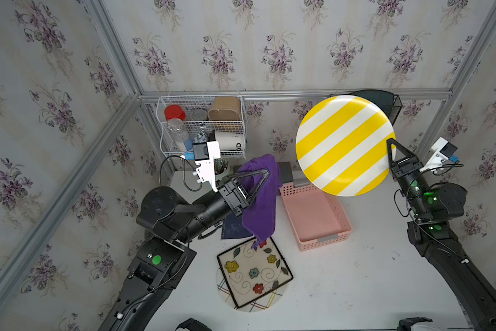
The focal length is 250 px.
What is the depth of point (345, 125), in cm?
63.8
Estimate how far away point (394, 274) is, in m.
0.933
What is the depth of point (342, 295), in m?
0.845
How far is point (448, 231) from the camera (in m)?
0.564
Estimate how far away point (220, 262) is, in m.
0.904
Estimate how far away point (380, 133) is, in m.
0.636
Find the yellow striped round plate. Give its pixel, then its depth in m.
(342, 143), 0.638 m
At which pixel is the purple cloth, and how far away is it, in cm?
(265, 204), 50.7 cm
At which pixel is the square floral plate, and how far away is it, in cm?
(250, 274), 87.8 cm
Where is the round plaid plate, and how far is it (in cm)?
(268, 300), 83.3 cm
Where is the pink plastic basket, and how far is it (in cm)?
(318, 219), 103.2 cm
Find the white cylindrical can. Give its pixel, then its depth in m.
(233, 142), 0.948 m
